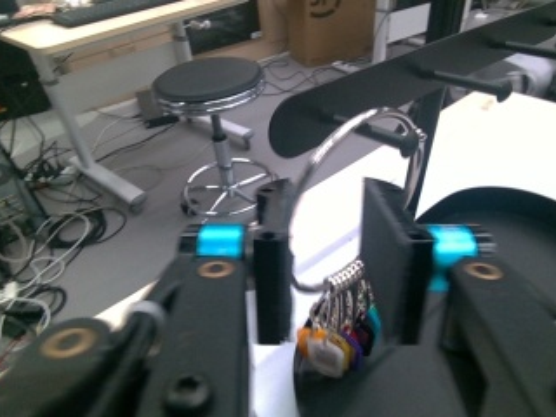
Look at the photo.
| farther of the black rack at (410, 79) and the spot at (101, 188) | the spot at (101, 188) |
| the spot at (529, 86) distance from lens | 1.62 m |
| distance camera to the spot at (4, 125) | 2.14 m |
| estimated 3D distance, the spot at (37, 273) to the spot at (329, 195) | 1.20 m |
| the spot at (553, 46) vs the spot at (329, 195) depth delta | 1.98 m |
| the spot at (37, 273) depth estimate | 1.25 m |
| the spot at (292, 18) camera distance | 2.43 m |
